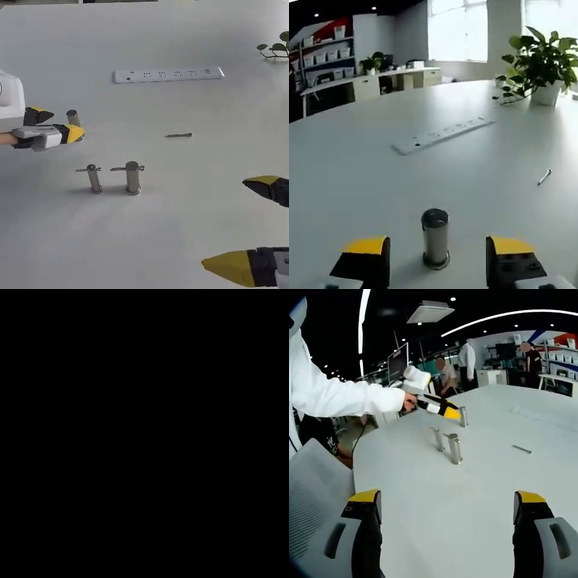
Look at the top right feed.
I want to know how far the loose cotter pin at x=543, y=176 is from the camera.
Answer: About 9.7 in.
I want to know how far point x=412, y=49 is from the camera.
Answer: About 173.4 in.
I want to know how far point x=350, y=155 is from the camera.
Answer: About 13.1 in.
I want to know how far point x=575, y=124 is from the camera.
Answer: About 19.4 in.
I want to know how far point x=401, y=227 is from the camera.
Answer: About 7.2 in.
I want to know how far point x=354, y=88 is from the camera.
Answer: About 96.3 in.
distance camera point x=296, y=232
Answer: 6.3 in or so.
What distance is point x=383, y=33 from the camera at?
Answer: It's 178.5 in away.
